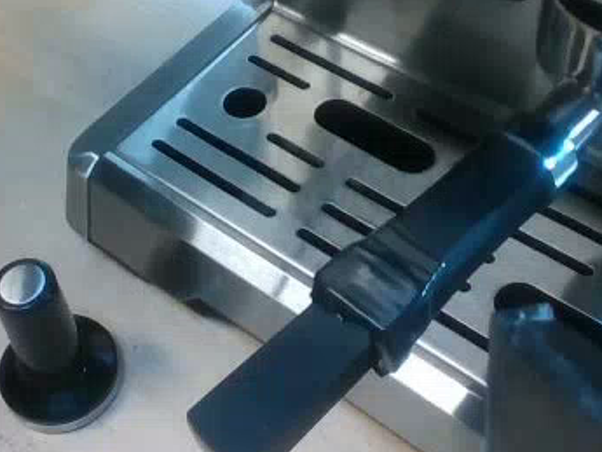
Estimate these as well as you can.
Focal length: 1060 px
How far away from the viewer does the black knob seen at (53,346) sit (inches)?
16.0in or so.
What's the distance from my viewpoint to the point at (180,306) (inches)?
Roughly 18.2in.
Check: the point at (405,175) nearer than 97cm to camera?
yes
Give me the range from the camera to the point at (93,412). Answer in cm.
Estimated at 42.5cm.
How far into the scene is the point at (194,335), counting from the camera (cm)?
Looks like 45.3cm.
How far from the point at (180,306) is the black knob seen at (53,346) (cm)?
About 7.0cm apart.
